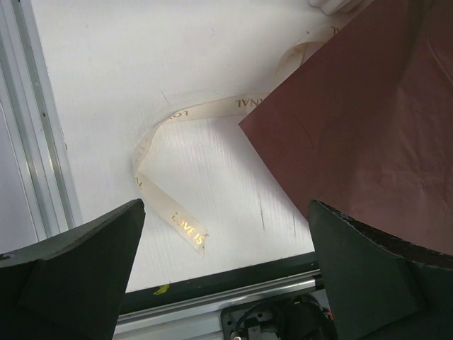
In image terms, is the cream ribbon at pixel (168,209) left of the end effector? yes
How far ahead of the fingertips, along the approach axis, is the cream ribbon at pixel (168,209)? Approximately 4 in.
